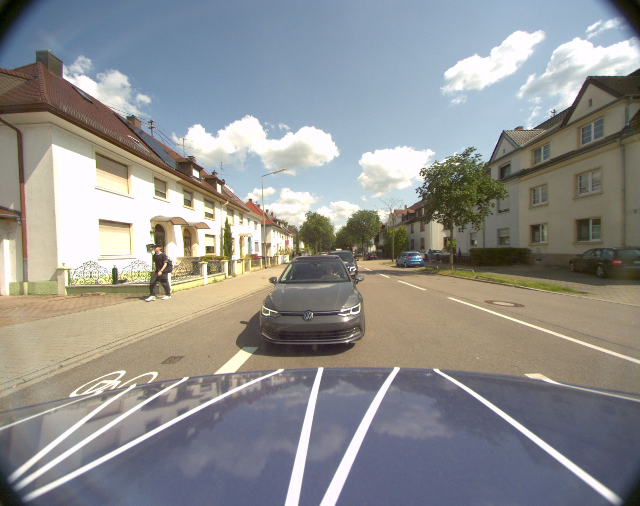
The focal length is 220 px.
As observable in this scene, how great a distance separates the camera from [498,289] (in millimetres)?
9552

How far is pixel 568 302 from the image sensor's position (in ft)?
23.3

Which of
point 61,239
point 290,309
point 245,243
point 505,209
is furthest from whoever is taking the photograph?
point 245,243

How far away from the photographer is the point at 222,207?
2043cm

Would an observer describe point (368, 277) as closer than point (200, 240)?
Yes

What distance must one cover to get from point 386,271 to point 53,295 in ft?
58.2

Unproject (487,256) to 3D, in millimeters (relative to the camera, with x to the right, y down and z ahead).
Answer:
(13698, 39, 18543)

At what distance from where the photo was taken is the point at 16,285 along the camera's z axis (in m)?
7.97

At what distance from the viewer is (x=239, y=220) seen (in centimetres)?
2463

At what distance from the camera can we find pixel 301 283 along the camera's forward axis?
5732mm

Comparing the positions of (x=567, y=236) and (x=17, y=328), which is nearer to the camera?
(x=17, y=328)

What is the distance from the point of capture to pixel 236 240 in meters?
23.7

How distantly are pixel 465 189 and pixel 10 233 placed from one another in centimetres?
2030

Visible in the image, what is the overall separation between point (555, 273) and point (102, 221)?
2360 cm

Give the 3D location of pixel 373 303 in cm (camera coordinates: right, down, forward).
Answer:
(167, 154, 719)

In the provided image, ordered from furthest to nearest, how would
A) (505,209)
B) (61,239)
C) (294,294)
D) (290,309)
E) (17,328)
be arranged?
(505,209), (61,239), (17,328), (294,294), (290,309)

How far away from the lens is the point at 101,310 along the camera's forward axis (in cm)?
635

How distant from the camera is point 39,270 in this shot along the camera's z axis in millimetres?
7933

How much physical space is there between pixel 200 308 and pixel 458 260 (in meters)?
25.3

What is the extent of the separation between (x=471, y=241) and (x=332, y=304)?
28100 mm

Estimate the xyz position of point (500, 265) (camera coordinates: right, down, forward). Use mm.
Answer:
(15109, 854, 18990)

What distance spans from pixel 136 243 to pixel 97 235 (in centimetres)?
186

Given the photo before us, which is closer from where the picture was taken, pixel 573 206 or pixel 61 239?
pixel 61 239
